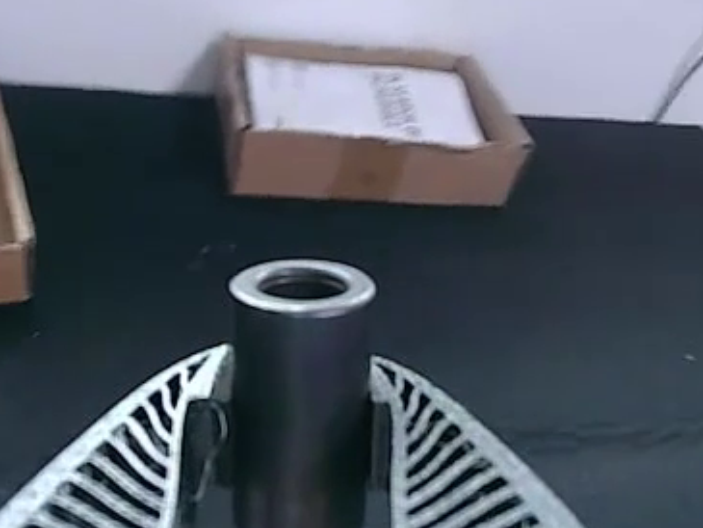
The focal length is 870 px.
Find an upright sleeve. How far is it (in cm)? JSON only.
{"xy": [301, 421], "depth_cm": 12.2}
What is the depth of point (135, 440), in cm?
11.2
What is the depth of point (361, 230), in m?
0.542
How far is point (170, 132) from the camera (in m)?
0.582
